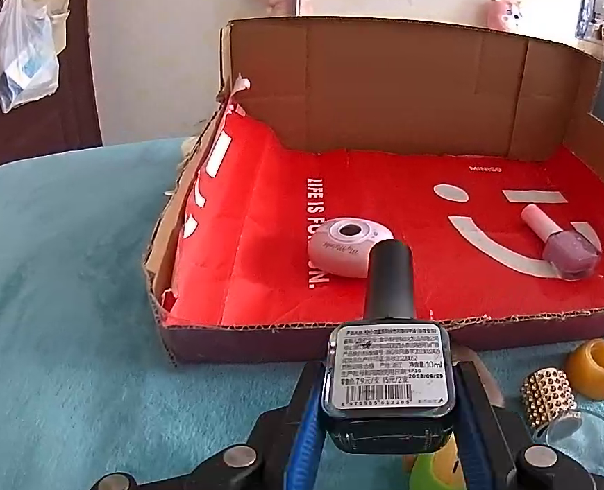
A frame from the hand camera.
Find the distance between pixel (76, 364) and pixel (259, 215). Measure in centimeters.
They're about 16.6 centimeters apart.

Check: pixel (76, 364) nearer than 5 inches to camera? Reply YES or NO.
NO

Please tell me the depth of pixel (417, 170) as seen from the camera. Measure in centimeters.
About 39.3 centimeters.

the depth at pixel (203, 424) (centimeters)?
Roughly 19.1 centimeters from the viewpoint.

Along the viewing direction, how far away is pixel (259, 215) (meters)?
About 0.315 meters from the camera.

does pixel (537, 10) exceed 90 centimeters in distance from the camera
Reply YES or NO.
YES

